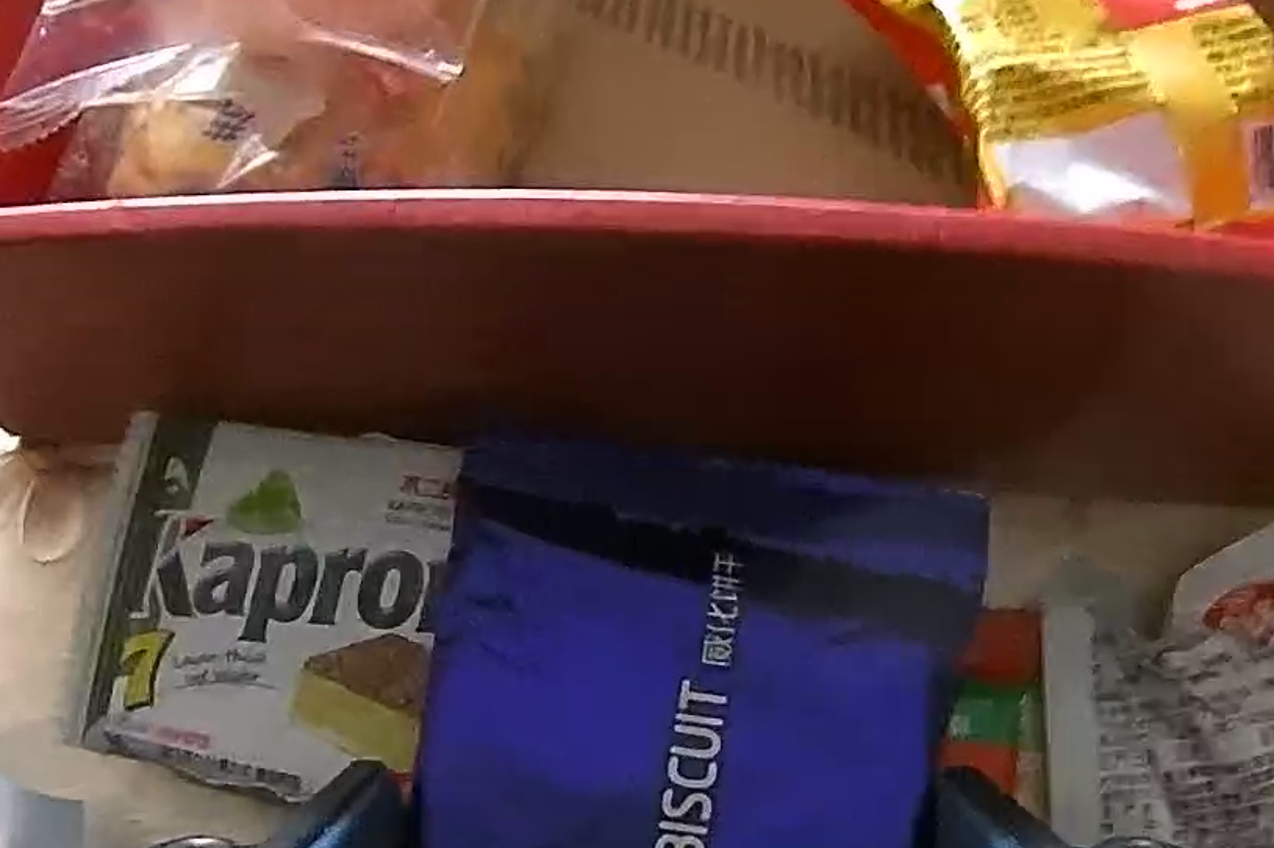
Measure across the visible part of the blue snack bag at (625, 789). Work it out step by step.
Physical size ≈ 5.8 cm
Edge pixels: (420, 761), (921, 831)
Apparent size = sqrt((921 - 420)^2 + (831 - 761)^2) = 506 px
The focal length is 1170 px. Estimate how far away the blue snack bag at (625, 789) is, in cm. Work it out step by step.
Depth = focal length * physical size / apparent size = 1170 * 5.8 / 506 = 13.4 cm
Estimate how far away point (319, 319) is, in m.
0.15
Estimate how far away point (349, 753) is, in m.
0.15
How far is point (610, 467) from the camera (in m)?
0.15
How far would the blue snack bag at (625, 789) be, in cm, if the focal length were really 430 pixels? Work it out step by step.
Depth = focal length * physical size / apparent size = 430 * 5.8 / 506 = 4.9 cm
